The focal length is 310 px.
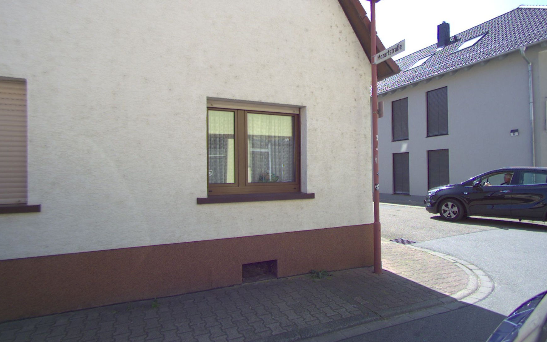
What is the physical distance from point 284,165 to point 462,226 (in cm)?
618

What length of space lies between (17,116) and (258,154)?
3.06 meters

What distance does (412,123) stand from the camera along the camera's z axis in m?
16.4

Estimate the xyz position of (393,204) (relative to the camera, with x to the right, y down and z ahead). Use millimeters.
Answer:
(5842, 1550, 15173)

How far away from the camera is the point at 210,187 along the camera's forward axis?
170 inches

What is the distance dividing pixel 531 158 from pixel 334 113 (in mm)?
10908

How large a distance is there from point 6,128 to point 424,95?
16.6 meters

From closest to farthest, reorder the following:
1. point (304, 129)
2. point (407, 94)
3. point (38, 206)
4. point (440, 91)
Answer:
1. point (38, 206)
2. point (304, 129)
3. point (440, 91)
4. point (407, 94)

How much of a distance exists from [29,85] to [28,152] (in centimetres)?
69

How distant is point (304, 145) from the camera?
4.90 metres

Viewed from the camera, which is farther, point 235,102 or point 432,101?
point 432,101

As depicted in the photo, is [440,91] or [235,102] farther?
[440,91]

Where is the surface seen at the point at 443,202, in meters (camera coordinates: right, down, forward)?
(5.34, 0.96, 9.85)

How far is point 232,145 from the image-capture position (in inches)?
185

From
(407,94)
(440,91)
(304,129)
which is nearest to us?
(304,129)

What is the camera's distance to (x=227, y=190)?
4.43m

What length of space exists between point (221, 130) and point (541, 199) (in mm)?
8668

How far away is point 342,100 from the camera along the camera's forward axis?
5.11 meters

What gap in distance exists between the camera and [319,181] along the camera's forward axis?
488 cm

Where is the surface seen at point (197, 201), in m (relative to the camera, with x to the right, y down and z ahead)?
(-1.00, 0.38, 4.02)

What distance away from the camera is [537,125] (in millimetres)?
11469

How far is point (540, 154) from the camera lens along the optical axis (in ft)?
37.5
